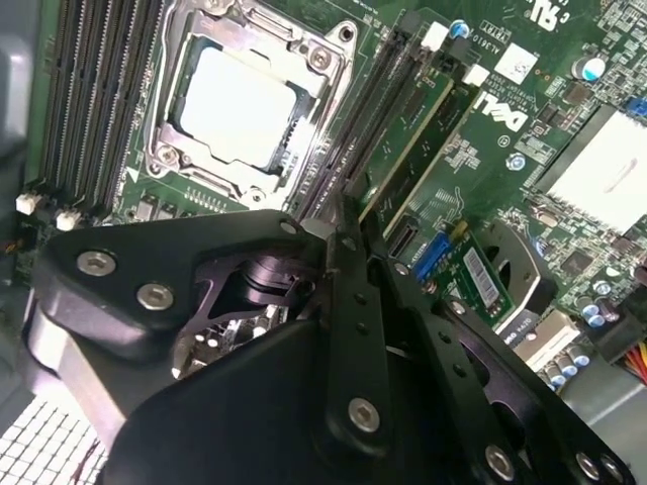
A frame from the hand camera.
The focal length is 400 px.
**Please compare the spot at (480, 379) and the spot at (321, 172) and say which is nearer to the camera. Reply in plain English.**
The spot at (480, 379) is closest.

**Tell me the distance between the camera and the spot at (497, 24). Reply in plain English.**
It's roughly 16 cm from the lens.

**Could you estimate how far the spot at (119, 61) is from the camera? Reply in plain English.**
That's 17 cm.

